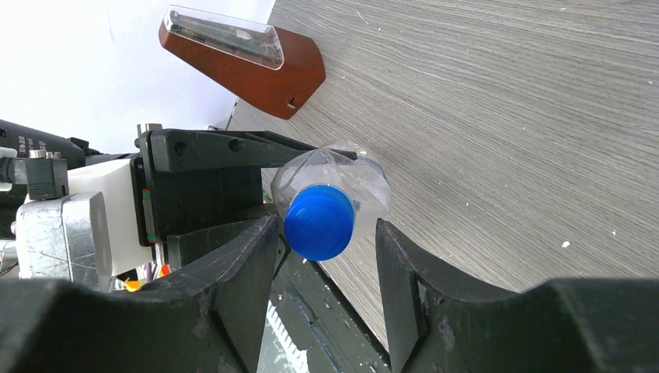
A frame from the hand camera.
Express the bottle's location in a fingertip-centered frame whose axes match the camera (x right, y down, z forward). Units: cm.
(0.3, -1.6, 0.2)
